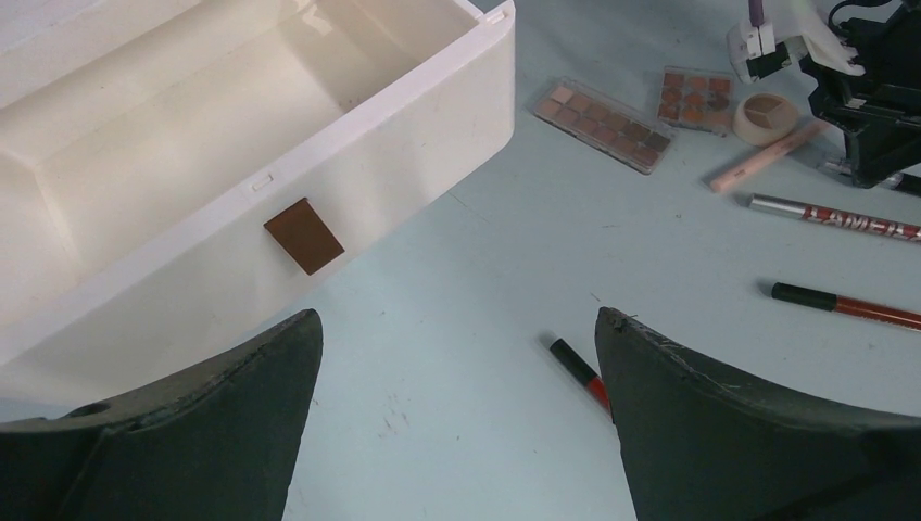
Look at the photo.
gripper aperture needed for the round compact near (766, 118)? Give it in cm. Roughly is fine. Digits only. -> 5
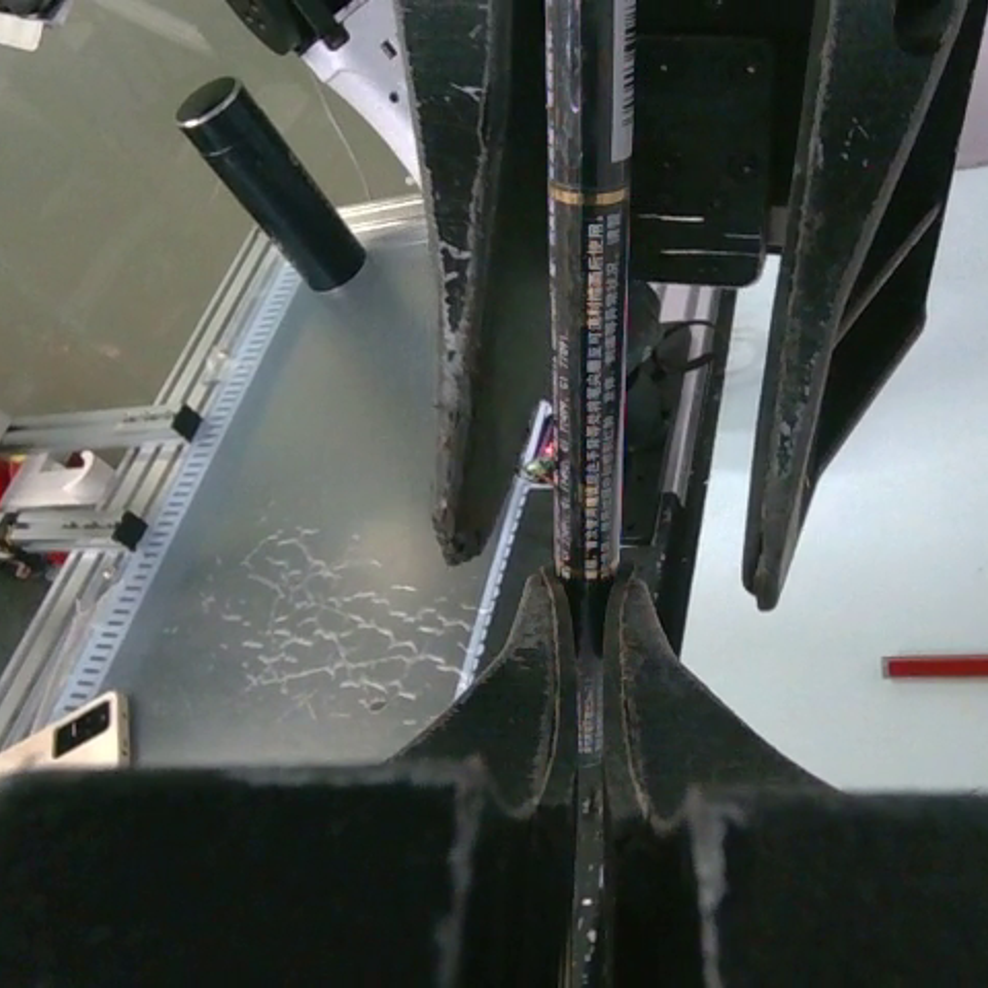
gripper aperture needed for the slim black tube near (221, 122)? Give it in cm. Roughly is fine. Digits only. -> 6
